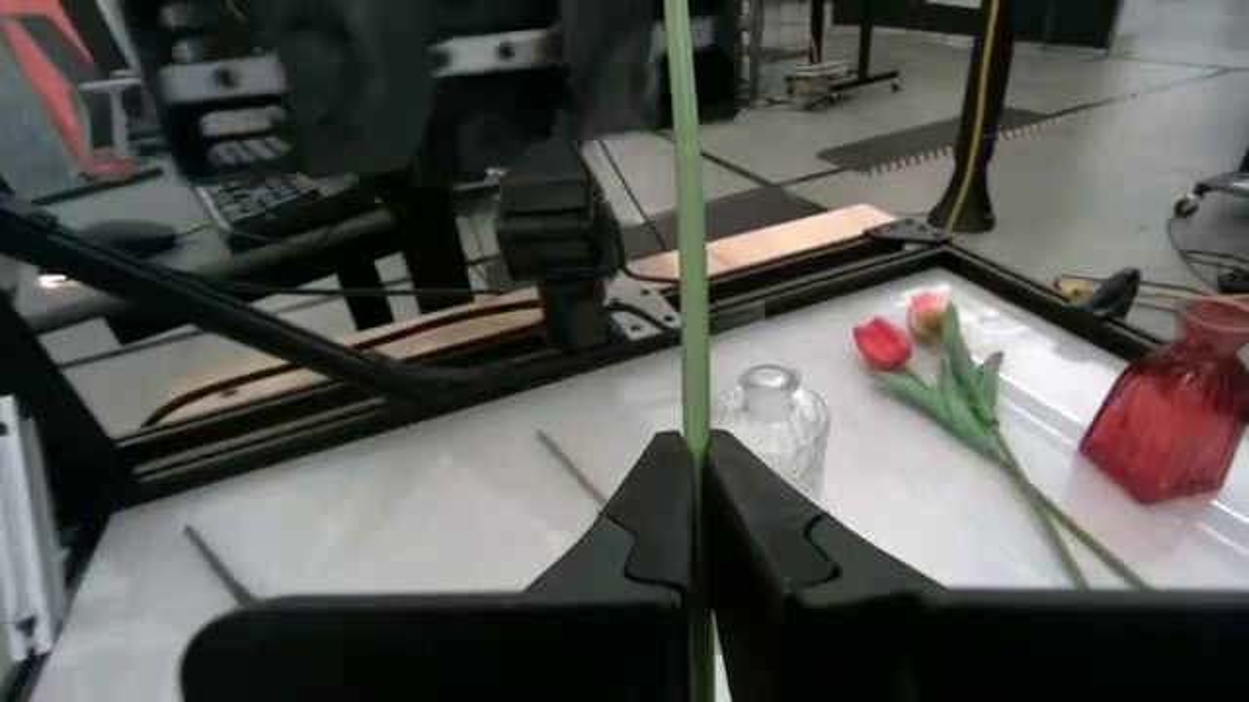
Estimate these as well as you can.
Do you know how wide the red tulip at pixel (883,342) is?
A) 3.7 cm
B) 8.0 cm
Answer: A)
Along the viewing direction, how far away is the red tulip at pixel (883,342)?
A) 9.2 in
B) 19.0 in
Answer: B)
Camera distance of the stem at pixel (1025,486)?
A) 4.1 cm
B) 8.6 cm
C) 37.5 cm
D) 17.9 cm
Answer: C)
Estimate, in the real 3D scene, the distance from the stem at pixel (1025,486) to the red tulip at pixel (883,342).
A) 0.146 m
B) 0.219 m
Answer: A)
